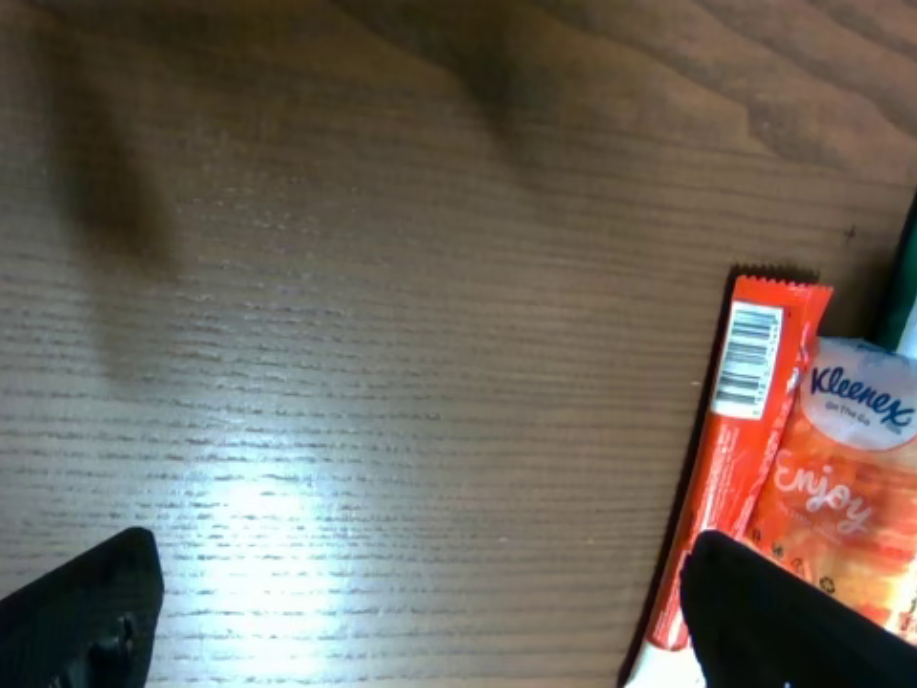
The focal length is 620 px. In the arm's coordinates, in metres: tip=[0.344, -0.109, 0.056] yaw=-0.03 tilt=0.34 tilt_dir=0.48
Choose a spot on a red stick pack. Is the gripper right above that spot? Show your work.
Red stick pack: pixel (742, 459)
Where the gripper would land: (334, 404)
Offset right in the image ≈ 0.122 m
Offset up in the image ≈ -0.026 m
Image right, in the arm's axes = (cos(yaw), sin(yaw)) = (cos(-0.03), sin(-0.03)) = (1.000, -0.030)
Image up, in the arm's axes = (-sin(yaw), cos(yaw)) = (0.030, 1.000)
Move = offset right * image right + offset up * image up = 0.122 * (1.000, -0.030) + (-0.026) * (0.030, 1.000) = (0.121, -0.030) m
Target = tip + move = (0.344, -0.109) + (0.121, -0.030) = (0.465, -0.139) m
Distance to move = sqrt(0.121^2 + (-0.030)^2) = 0.125 m
Lined up (within 0.02 m)? 0.125 >= 0.02, so no
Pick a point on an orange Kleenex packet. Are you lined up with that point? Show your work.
Orange Kleenex packet: pixel (872, 486)
Where the gripper would land: (334, 404)
Offset right in the image ≈ 0.143 m
Offset up in the image ≈ -0.026 m
Image right, in the arm's axes = (cos(yaw), sin(yaw)) = (cos(-0.03), sin(-0.03)) = (1.000, -0.030)
Image up, in the arm's axes = (-sin(yaw), cos(yaw)) = (0.030, 1.000)
Move = offset right * image right + offset up * image up = 0.143 * (1.000, -0.030) + (-0.026) * (0.030, 1.000) = (0.142, -0.030) m
Target = tip + move = (0.344, -0.109) + (0.142, -0.030) = (0.486, -0.139) m
Distance to move = sqrt(0.142^2 + (-0.030)^2) = 0.145 m
Lined up (within 0.02 m)? 0.145 >= 0.02, so no
